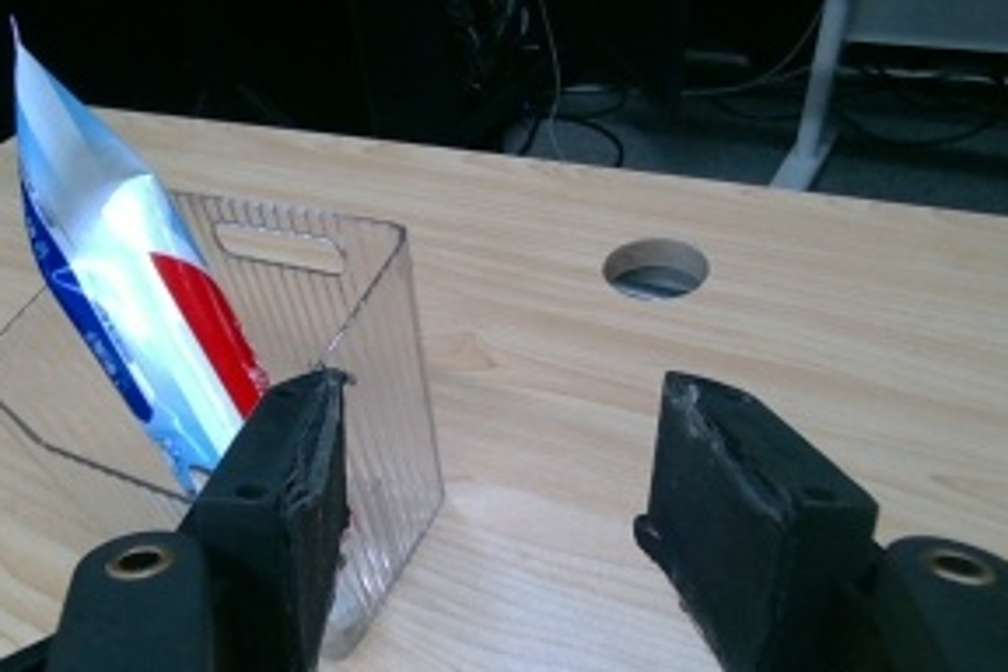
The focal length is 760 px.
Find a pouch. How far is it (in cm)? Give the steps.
Location: (131, 320)
Edge pixels: (49, 287), (175, 212)
Span in pixels = √((175 - 49)² + (287 - 212)²) = 147 px
Real span ≈ 4.4 cm
Distance = focal length × real span / span in pixels = 760 × 4.4 / 147 = 22.7 cm
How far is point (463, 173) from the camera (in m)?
0.46
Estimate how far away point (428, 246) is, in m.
0.41
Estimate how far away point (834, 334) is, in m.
0.32
